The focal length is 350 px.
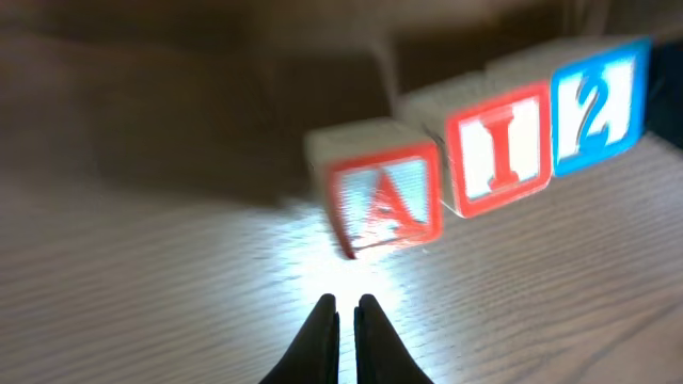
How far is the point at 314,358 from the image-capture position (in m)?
0.061

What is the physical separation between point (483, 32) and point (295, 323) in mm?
123

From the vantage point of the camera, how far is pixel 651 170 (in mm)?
150

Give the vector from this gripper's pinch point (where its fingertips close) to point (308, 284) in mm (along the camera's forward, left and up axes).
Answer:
(34, 12, -1)

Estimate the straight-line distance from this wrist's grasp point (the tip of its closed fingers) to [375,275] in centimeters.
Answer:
4.2

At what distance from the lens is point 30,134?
9.1 centimetres

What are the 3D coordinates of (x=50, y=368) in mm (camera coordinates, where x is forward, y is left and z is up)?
(117, 100, -60)

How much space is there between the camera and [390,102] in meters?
0.111

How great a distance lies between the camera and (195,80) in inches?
3.76

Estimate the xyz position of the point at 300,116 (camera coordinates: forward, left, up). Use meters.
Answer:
(0.106, 0.013, 0.023)

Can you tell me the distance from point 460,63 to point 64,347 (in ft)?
0.530

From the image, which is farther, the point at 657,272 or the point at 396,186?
the point at 657,272

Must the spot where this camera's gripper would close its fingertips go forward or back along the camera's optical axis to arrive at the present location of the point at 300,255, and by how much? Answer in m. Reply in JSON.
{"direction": "forward", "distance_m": 0.028}

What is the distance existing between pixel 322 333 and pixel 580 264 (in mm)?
146

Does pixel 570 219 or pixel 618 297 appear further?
pixel 618 297

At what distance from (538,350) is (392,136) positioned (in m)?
0.155

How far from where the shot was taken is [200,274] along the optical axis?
11.7 centimetres

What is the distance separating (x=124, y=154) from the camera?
98mm

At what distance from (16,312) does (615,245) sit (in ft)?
0.777

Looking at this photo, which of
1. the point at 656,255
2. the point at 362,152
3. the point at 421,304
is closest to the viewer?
the point at 362,152

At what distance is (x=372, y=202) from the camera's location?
88mm

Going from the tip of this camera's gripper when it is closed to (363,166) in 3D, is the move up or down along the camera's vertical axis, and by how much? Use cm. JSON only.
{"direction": "up", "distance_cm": 4.0}

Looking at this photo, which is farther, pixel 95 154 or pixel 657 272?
pixel 657 272

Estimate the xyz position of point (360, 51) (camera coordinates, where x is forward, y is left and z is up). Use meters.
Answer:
(0.103, -0.005, 0.042)

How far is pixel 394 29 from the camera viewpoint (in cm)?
10.3

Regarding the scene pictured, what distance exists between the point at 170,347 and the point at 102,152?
0.242 ft

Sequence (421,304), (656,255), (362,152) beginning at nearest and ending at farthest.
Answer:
(362,152) → (421,304) → (656,255)
